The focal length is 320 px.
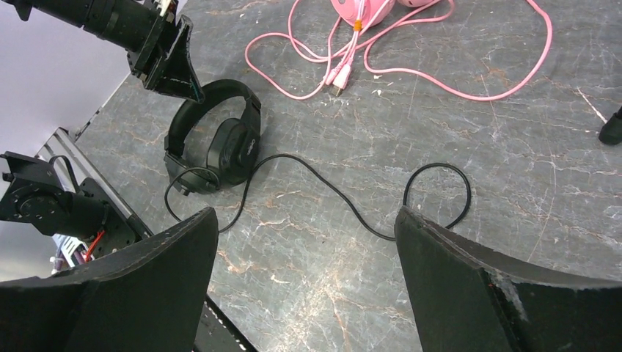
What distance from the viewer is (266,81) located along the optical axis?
0.488m

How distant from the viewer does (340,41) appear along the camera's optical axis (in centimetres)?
46.1

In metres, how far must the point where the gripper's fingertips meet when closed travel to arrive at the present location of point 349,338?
0.218

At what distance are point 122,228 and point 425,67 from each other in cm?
48.3

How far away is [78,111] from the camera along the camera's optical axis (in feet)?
2.274

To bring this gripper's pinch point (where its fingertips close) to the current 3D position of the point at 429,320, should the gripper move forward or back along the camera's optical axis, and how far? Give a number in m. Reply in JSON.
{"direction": "back", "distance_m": 0.043}

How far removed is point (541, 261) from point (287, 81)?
14.81 inches

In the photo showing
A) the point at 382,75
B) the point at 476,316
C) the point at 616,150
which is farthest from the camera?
the point at 382,75

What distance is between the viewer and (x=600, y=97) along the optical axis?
0.305 metres

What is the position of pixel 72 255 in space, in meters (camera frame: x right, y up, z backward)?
(-0.384, -0.128, -0.510)

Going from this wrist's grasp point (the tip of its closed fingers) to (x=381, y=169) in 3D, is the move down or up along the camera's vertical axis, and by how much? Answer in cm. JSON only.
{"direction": "up", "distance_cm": 2.6}

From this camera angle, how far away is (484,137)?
333 millimetres

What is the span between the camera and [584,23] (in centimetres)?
33.7

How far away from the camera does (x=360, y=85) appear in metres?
0.418

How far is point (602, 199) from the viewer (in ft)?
0.902

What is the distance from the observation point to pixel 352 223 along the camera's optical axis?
1.157ft

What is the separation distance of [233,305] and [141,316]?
315mm

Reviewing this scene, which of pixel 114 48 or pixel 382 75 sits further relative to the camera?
pixel 114 48

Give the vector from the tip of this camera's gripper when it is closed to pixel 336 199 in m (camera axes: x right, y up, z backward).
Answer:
(0.033, -0.009, -0.222)

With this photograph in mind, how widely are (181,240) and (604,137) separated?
1.194 feet

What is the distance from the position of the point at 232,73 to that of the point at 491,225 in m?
0.436

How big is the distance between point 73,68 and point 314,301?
0.684 metres

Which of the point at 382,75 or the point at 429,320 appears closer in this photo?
the point at 429,320

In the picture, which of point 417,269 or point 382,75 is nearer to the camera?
point 417,269

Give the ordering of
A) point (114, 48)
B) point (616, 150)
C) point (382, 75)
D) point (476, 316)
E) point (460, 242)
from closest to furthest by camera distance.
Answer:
1. point (476, 316)
2. point (460, 242)
3. point (616, 150)
4. point (382, 75)
5. point (114, 48)

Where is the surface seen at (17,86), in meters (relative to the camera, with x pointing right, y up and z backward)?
(-0.557, 0.173, -0.600)

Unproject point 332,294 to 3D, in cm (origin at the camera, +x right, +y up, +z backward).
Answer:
(2.4, -12.3, -33.2)
